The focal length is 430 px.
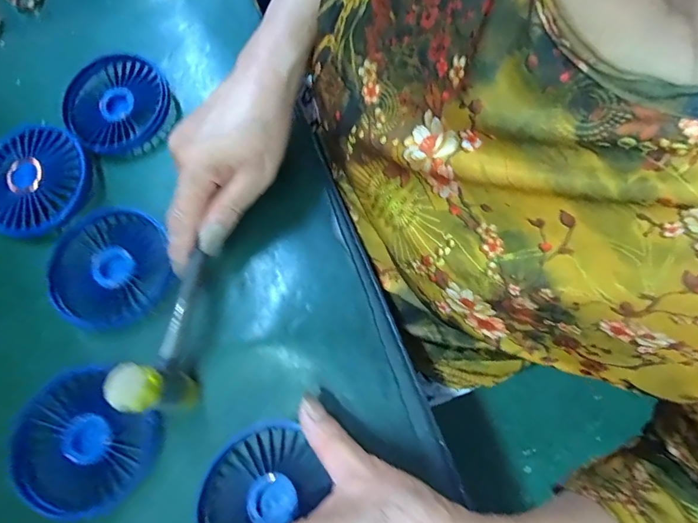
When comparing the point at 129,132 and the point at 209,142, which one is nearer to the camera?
the point at 209,142

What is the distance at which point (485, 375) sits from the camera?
443 millimetres

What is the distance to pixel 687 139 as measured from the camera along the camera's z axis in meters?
0.14

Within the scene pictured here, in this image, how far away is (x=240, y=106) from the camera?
10.58 inches

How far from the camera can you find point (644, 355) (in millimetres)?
201

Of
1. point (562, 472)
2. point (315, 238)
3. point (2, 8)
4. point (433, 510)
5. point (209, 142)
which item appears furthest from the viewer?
point (562, 472)

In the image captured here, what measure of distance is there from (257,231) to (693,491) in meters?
0.31

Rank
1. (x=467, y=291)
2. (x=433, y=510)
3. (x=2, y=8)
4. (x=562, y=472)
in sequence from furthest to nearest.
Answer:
(x=562, y=472) → (x=2, y=8) → (x=467, y=291) → (x=433, y=510)

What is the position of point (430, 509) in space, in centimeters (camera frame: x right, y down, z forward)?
(4.0, 12.1, 20.6)

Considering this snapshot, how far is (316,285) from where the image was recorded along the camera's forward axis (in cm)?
31.6

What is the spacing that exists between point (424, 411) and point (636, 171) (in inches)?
7.71

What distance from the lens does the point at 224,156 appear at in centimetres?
26.7

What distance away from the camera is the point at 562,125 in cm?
16.2

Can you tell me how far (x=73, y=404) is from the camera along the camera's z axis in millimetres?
281

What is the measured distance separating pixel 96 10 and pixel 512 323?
0.47m

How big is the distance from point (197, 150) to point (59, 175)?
13.6 centimetres

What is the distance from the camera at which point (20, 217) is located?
0.32 m

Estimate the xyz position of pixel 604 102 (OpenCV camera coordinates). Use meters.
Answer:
(0.093, -0.058, 0.152)

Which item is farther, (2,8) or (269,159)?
(2,8)

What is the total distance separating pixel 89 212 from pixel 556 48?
0.32 metres

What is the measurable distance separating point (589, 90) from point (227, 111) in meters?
0.20

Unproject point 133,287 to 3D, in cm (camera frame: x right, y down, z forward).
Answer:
(-15.3, 1.8, 30.8)
